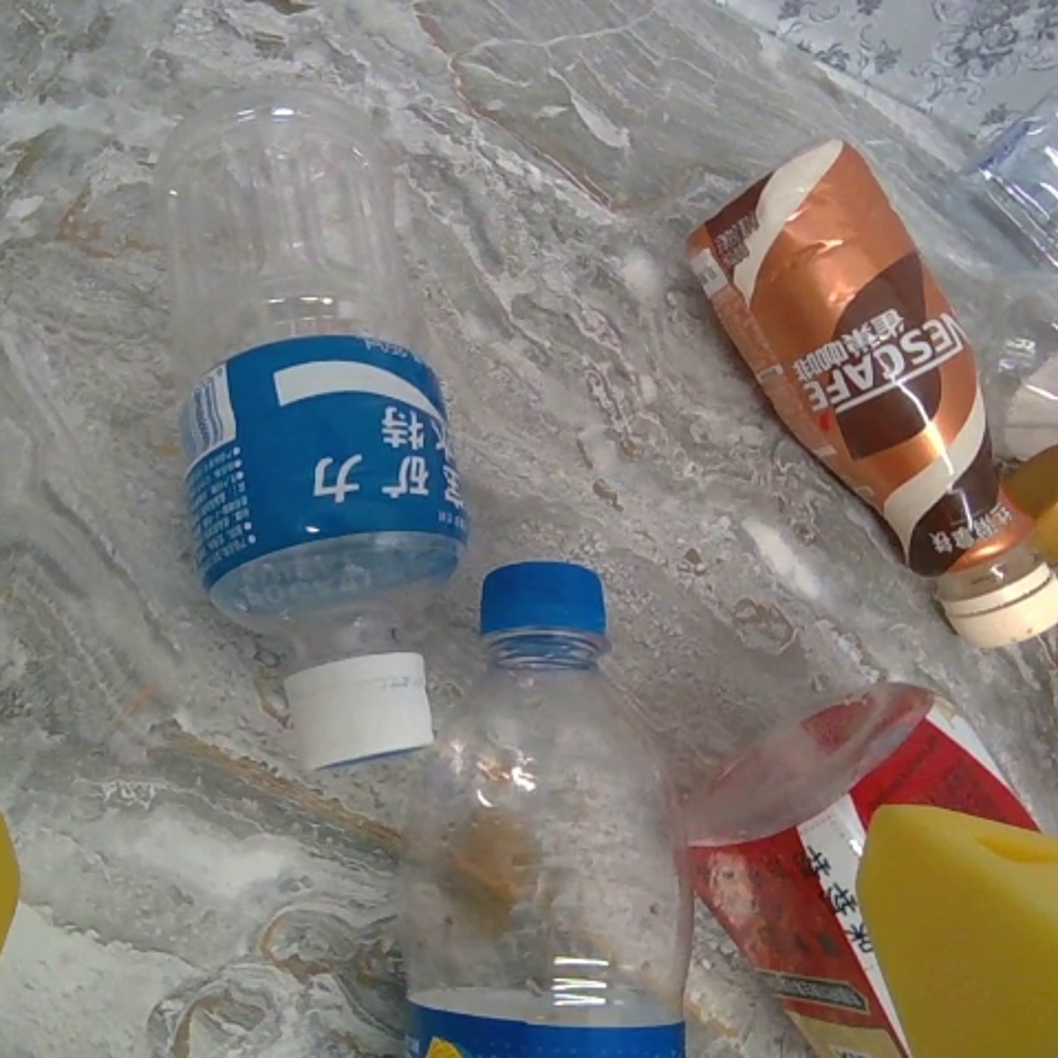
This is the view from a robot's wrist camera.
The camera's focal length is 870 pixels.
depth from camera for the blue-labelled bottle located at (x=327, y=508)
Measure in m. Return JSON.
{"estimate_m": 0.176}
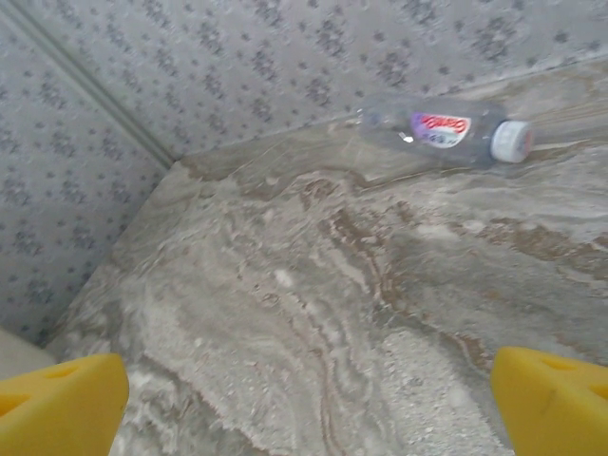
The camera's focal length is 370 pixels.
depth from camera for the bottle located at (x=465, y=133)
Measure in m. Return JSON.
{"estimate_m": 0.304}
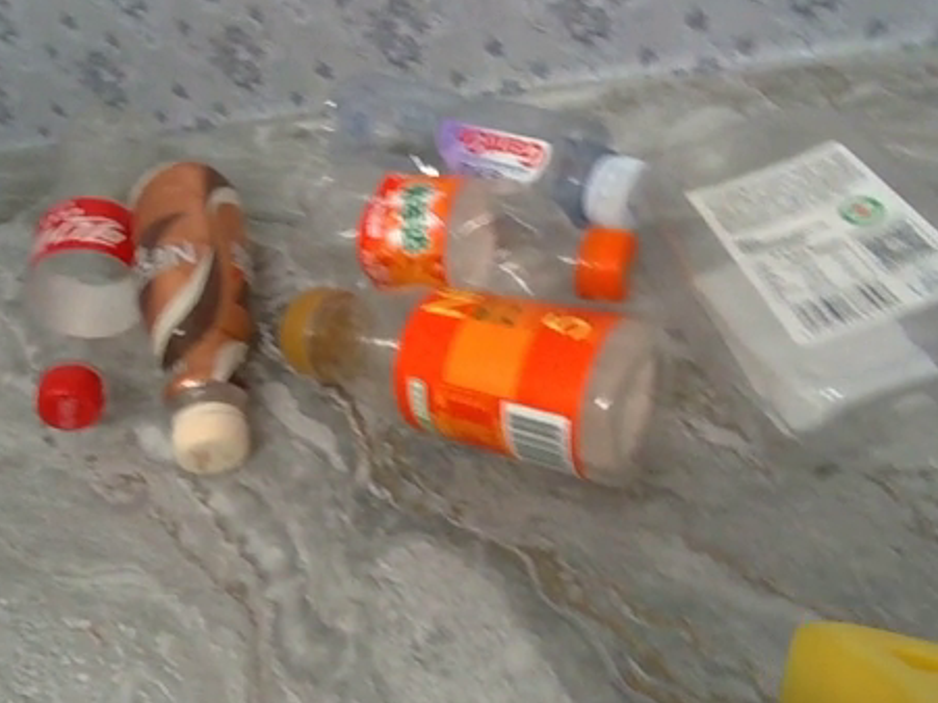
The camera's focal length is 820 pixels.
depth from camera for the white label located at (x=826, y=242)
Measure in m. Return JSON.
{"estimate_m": 0.278}
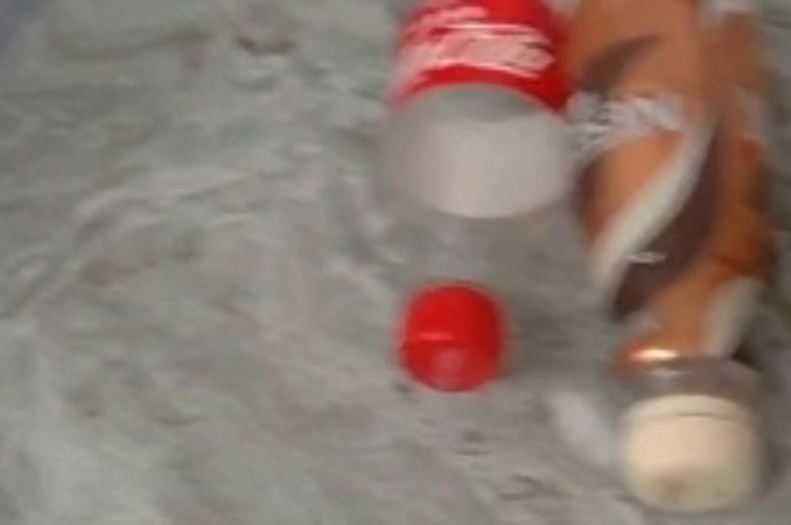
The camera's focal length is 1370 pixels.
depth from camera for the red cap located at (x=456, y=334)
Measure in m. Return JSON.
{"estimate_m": 0.372}
